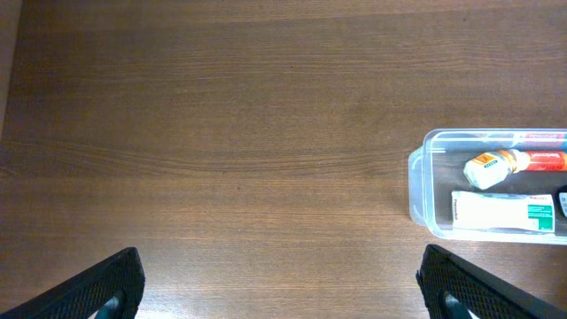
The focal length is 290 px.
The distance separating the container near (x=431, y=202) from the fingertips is 30 centimetres.
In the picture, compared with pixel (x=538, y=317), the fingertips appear higher.
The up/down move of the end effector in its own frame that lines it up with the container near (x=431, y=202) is 12 centimetres down.
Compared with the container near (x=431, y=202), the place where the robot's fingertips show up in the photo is lower.
